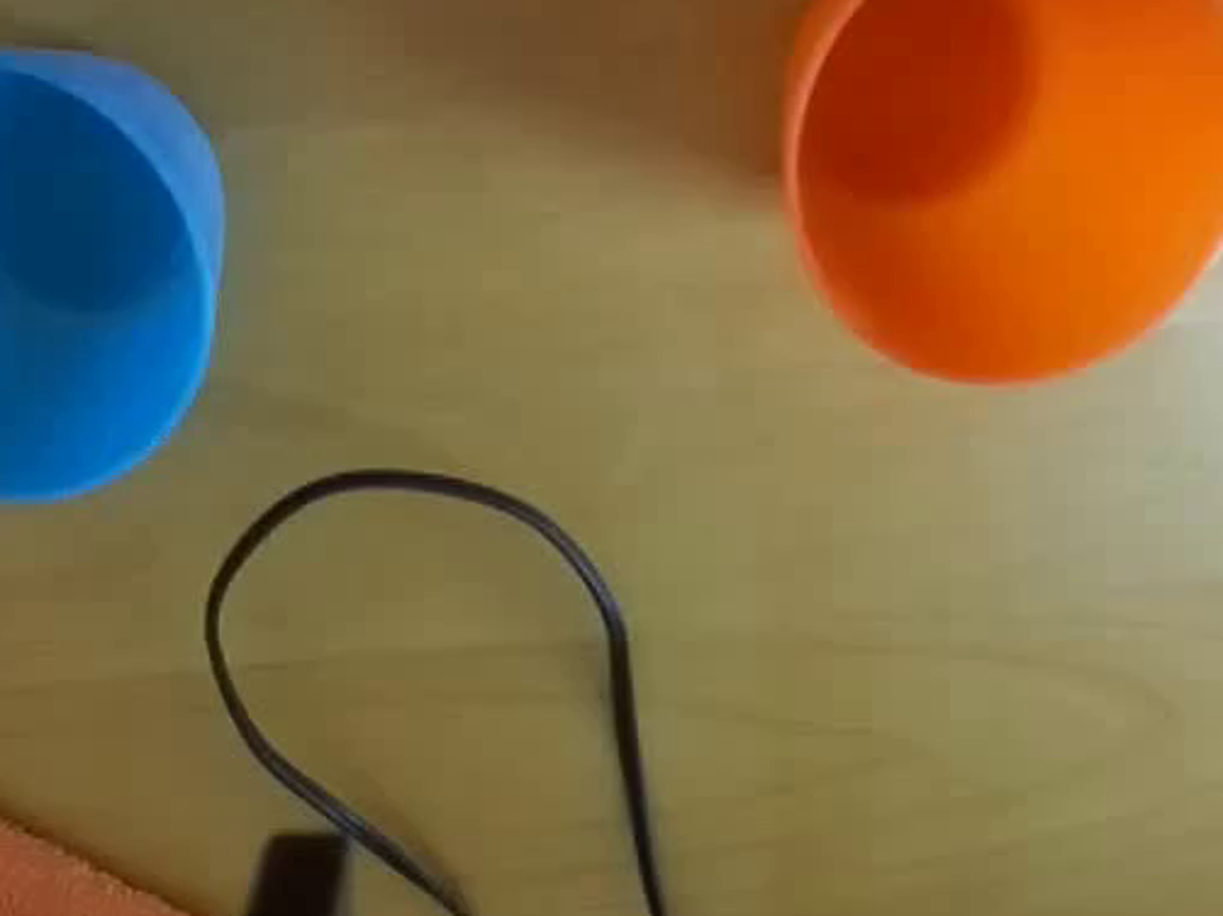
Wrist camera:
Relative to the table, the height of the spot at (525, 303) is 0.0 cm.
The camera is 38.2 cm above the table.
